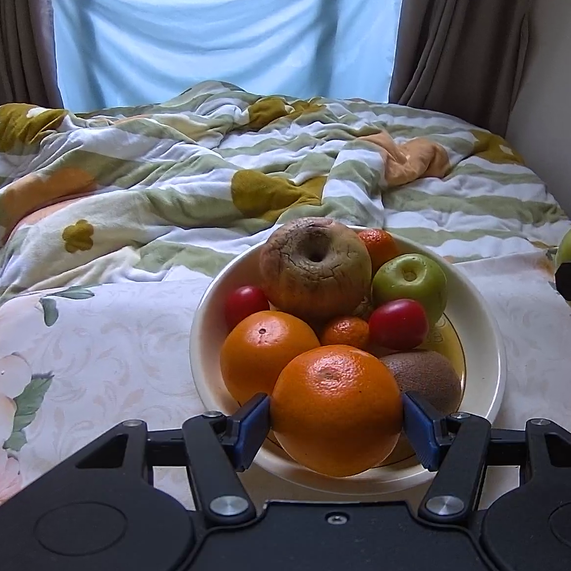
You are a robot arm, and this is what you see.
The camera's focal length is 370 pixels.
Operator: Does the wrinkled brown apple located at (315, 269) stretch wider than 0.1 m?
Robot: no
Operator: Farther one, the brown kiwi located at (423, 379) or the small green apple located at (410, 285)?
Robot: the small green apple
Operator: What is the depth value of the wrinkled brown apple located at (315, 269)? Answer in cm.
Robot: 21.5 cm
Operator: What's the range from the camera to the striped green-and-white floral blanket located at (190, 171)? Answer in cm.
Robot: 64.8 cm
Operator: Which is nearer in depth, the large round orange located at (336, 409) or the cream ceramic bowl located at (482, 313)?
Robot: the large round orange
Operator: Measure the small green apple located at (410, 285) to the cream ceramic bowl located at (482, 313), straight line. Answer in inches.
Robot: 2.4 in
